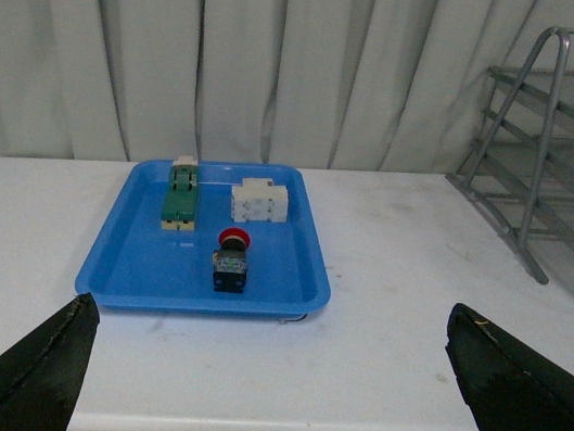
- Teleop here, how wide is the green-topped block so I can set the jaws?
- 5 cm
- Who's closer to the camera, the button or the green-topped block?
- The button
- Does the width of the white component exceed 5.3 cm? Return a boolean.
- True
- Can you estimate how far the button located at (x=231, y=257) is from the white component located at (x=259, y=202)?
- 14 cm
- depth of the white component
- 59 cm
